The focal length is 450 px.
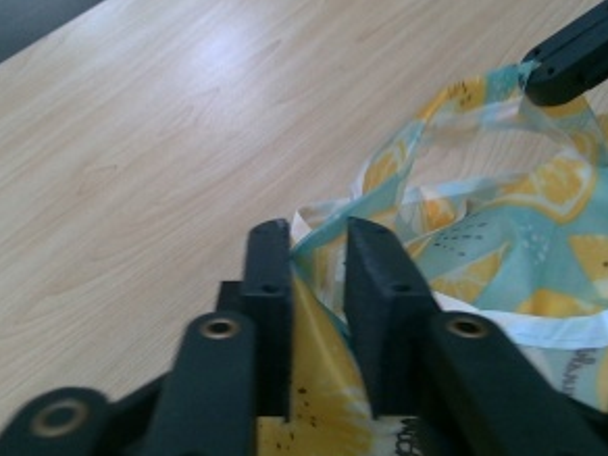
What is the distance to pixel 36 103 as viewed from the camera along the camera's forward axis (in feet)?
1.136

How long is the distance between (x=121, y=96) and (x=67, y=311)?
179 mm

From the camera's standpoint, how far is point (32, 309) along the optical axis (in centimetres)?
24.8

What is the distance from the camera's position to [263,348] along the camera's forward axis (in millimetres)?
77

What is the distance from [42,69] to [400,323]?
1.336 feet

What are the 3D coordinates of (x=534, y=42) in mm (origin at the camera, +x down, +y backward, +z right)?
(-139, -350, 171)

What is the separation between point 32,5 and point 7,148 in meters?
1.552

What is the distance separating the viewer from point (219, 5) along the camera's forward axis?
0.405 m

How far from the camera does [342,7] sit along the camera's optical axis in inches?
15.38

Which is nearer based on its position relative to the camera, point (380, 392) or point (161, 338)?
point (380, 392)

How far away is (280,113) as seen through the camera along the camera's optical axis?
0.324 meters

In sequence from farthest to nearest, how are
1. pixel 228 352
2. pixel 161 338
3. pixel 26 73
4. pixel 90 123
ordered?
pixel 26 73
pixel 90 123
pixel 161 338
pixel 228 352

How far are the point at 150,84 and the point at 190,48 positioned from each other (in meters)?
0.049

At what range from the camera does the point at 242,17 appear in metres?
0.392

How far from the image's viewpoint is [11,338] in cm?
23.9

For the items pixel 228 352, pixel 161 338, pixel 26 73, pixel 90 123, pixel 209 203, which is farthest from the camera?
pixel 26 73

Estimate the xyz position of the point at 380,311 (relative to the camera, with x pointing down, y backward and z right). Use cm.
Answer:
(1.4, -7.9, 1.3)

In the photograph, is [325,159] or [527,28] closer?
[325,159]

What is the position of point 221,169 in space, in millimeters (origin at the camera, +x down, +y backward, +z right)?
(-39, -298, -55)

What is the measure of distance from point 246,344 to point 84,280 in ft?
0.744

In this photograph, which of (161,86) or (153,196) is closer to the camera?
(153,196)

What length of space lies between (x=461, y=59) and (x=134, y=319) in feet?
0.961

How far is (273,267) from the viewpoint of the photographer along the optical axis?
0.086m
